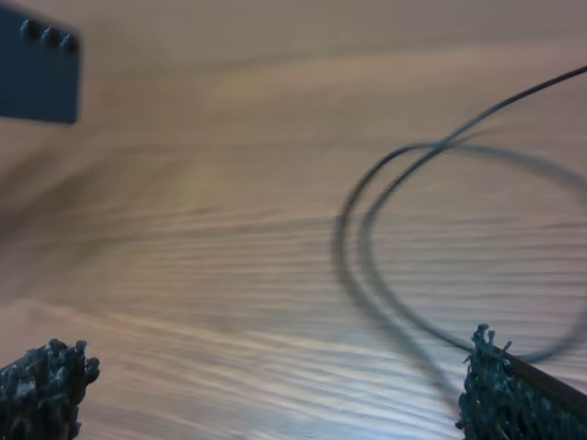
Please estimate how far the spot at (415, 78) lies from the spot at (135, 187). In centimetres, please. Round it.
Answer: ~34cm
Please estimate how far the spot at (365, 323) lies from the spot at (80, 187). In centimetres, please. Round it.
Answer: ~37cm
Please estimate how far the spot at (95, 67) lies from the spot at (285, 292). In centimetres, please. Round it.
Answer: ~51cm
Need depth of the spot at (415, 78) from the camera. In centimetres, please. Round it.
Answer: ~45cm
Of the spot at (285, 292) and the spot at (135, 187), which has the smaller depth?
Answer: the spot at (285, 292)
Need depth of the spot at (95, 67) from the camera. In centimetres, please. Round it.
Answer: ~61cm
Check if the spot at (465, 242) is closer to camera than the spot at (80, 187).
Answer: yes
